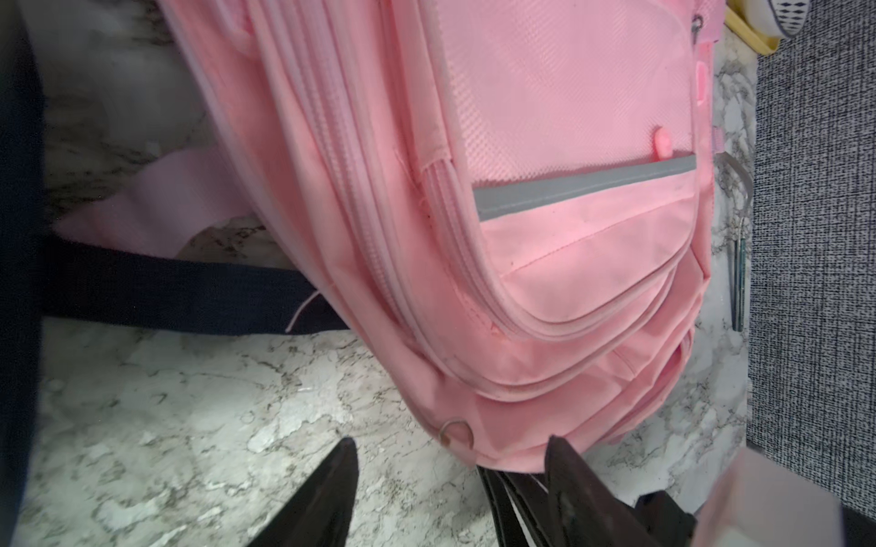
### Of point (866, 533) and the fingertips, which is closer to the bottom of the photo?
Point (866, 533) is closer to the bottom edge than the fingertips.

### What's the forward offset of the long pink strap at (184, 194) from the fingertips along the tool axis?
Estimated 45 mm.

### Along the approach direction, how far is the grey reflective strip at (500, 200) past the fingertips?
Roughly 48 mm ahead of the tips.

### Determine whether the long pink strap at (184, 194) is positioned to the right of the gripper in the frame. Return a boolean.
false

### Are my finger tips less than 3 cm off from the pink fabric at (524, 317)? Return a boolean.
false

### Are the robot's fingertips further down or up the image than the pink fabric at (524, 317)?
The robot's fingertips are further down in the image.

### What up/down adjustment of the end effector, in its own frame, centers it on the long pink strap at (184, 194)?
It's 63 mm up in the gripper's frame.

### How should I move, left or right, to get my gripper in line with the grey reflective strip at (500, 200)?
My answer: right.

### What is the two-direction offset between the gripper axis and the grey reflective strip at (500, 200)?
Go 21 mm right and 60 mm up.

